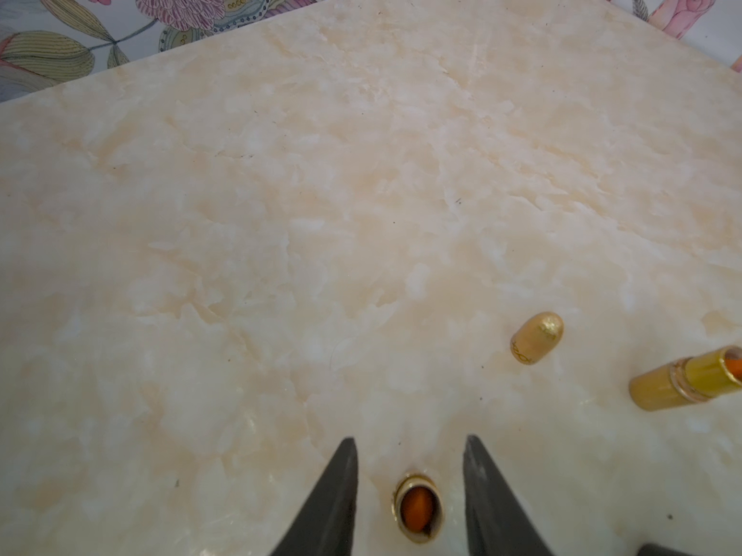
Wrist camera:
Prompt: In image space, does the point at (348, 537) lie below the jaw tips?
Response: Yes.

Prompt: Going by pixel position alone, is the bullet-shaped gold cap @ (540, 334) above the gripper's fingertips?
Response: Yes.

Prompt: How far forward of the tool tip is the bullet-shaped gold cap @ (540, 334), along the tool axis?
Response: About 7.1 cm.

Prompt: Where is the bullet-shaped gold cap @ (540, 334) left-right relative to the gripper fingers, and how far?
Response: Right: 6.5 cm.

